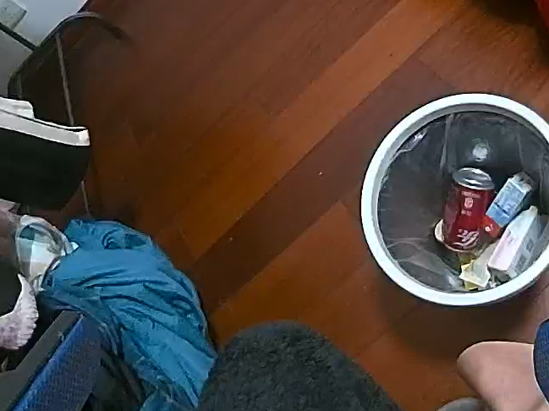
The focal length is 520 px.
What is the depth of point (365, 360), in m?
0.822
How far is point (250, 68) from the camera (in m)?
1.176
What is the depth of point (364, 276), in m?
0.878
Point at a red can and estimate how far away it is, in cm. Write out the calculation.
Location: (472, 186)
Opposite edges: (455, 250), (478, 168)
Size in the image = sqrt((478 - 455)^2 + (250 - 168)^2) = 85 px
True size: about 12.2 cm
Depth = focal length * true size / size in the image = 520 * 12.2 / 85 = 74.6 cm
